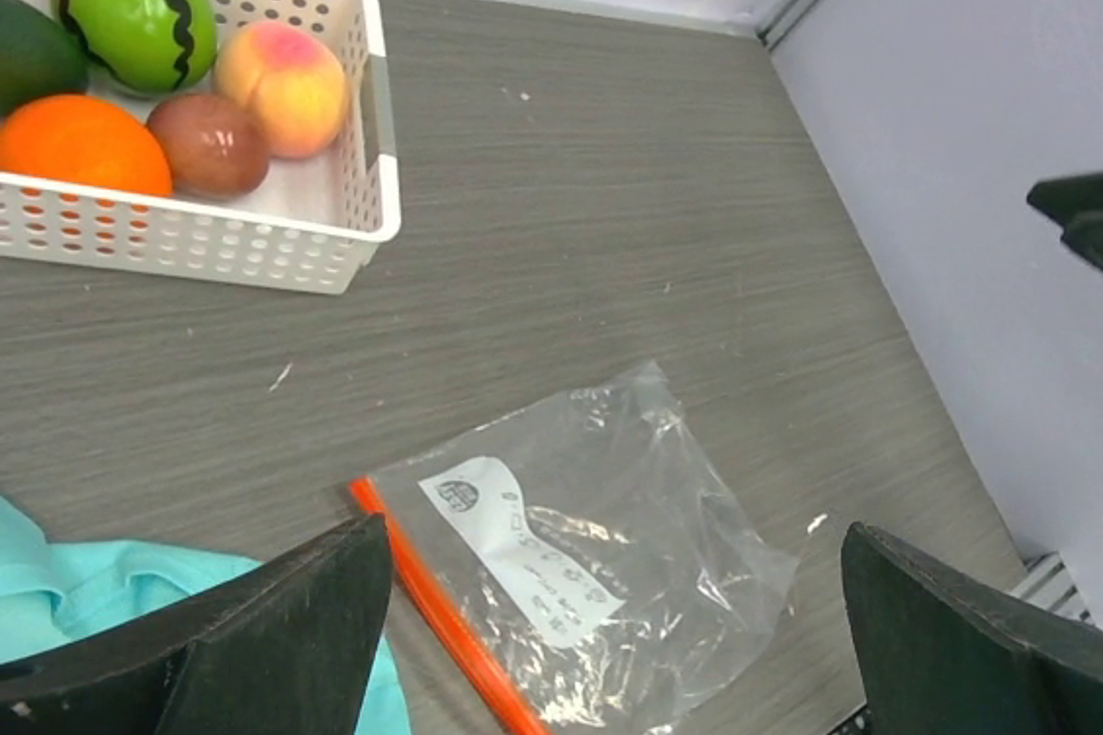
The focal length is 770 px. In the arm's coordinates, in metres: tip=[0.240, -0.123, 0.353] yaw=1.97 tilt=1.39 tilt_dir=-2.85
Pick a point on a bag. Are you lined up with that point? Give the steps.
Bag: pixel (579, 558)
Where the gripper would land if it went straight down: (295, 720)
Gap right in the picture ≈ 0.142 m
Gap up in the picture ≈ 0.102 m
Picture right, in the arm's axes = (cos(yaw), sin(yaw)) = (cos(1.97), sin(1.97)) = (-0.389, 0.921)
Picture up, in the arm's axes = (-sin(yaw), cos(yaw)) = (-0.921, -0.389)
Move = gap right * picture right + gap up * picture up = 0.142 * (-0.389, 0.921) + 0.102 * (-0.921, -0.389) = (-0.149, 0.091) m
New position = tip + move = (0.240, -0.123) + (-0.149, 0.091) = (0.091, -0.032) m
Distance to move = sqrt((-0.149)^2 + 0.091^2) = 0.175 m
Lined up (within 0.02 m)? 0.175 >= 0.02, so no
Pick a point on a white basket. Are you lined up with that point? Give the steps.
White basket: pixel (180, 239)
Where the gripper would land if it went straight down: (295, 720)
Gap right in the picture ≈ -0.116 m
Gap up in the picture ≈ 0.238 m
Picture right, in the arm's axes = (cos(yaw), sin(yaw)) = (cos(1.97), sin(1.97)) = (-0.389, 0.921)
Picture up, in the arm's axes = (-sin(yaw), cos(yaw)) = (-0.921, -0.389)
Move = gap right * picture right + gap up * picture up = -0.116 * (-0.389, 0.921) + 0.238 * (-0.921, -0.389) = (-0.174, -0.199) m
New position = tip + move = (0.240, -0.123) + (-0.174, -0.199) = (0.066, -0.322) m
Distance to move = sqrt((-0.174)^2 + (-0.199)^2) = 0.264 m
Lined up (within 0.02 m)? 0.264 >= 0.02, so no
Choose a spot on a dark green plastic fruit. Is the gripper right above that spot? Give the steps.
Dark green plastic fruit: pixel (42, 57)
Where the gripper would land if it went straight down: (295, 720)
Gap right in the picture ≈ -0.198 m
Gap up in the picture ≈ 0.305 m
Picture right, in the arm's axes = (cos(yaw), sin(yaw)) = (cos(1.97), sin(1.97)) = (-0.389, 0.921)
Picture up, in the arm's axes = (-sin(yaw), cos(yaw)) = (-0.921, -0.389)
Move = gap right * picture right + gap up * picture up = -0.198 * (-0.389, 0.921) + 0.305 * (-0.921, -0.389) = (-0.204, -0.301) m
New position = tip + move = (0.240, -0.123) + (-0.204, -0.301) = (0.036, -0.424) m
Distance to move = sqrt((-0.204)^2 + (-0.301)^2) = 0.364 m
Lined up (within 0.02 m)? 0.364 >= 0.02, so no
